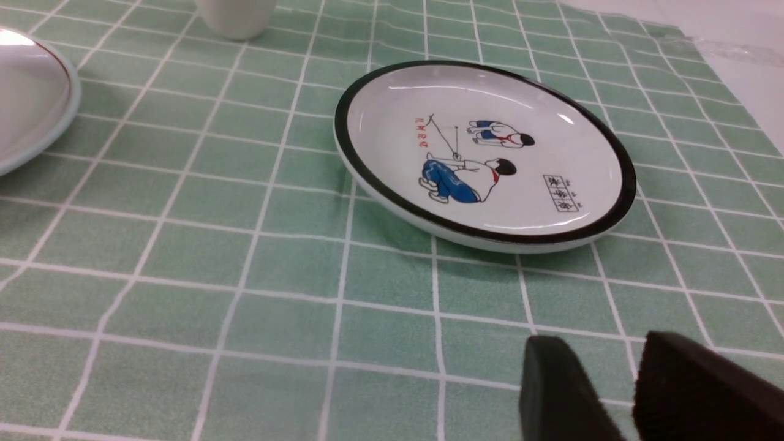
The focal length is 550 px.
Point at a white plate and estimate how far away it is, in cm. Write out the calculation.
Pixel: (486, 158)
Edge pixels: (336, 114), (632, 201)
Size in pixels = sqrt((632 - 336)^2 + (201 - 114)^2) = 309 px
Physical size: about 18.8 cm
Distance = focal length * physical size / size in pixels = 550 * 18.8 / 309 = 33.5 cm
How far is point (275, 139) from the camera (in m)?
0.35
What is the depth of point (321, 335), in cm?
25.6
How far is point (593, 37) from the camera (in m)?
0.56
